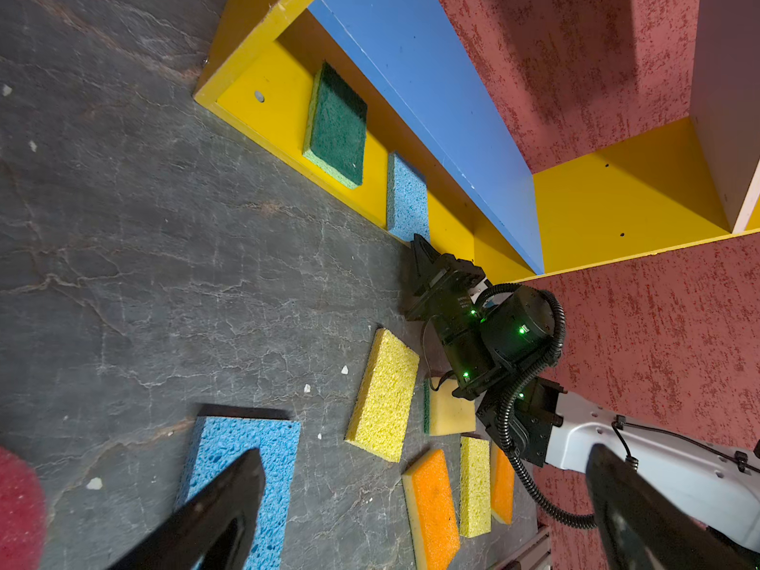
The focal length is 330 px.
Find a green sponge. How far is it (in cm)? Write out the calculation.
Location: (334, 139)
Edges: (332, 176), (339, 75)
Span in the image = sqrt((339 - 332)**2 + (176 - 75)**2) = 101 px
Real span ~ 11.8 cm
Distance from the camera = focal length * real span / span in the image = 330 * 11.8 / 101 = 38.6 cm
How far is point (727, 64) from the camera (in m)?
0.340
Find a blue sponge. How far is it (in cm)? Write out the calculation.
Location: (407, 195)
Edges: (404, 160), (409, 241)
Span in the image = sqrt((409 - 404)**2 + (241 - 160)**2) = 81 px
Real span ~ 11.1 cm
Distance from the camera = focal length * real span / span in the image = 330 * 11.1 / 81 = 45.2 cm
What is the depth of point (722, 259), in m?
0.721
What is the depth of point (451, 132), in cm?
33.4
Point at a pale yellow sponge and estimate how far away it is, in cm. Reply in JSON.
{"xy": [376, 432], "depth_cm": 34.3}
